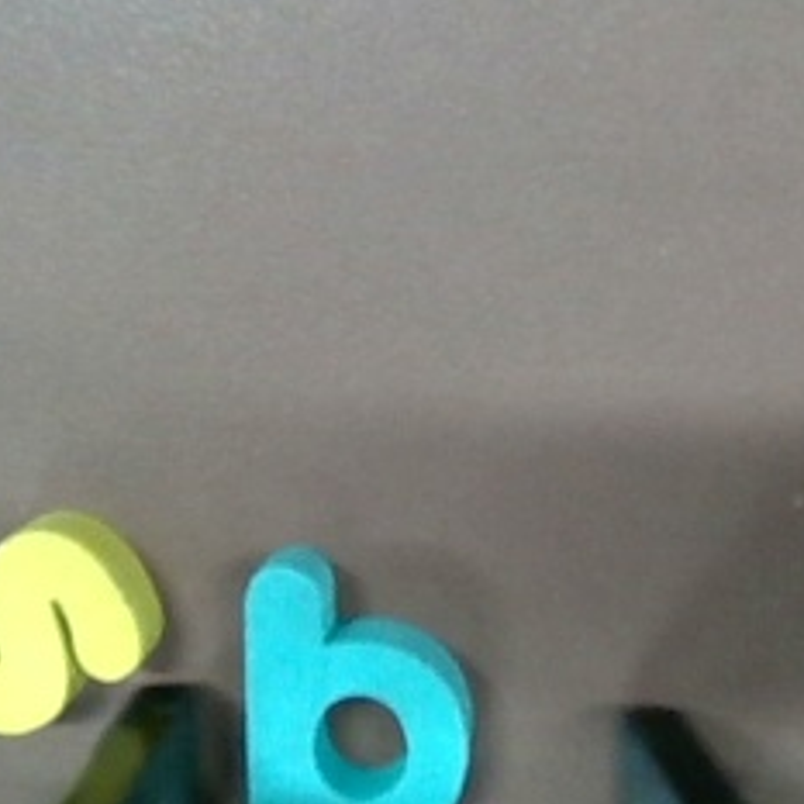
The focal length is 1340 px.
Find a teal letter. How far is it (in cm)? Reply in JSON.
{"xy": [308, 660], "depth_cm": 14.0}
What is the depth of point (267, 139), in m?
0.148
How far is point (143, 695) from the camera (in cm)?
15.2
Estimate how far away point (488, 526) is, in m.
0.149
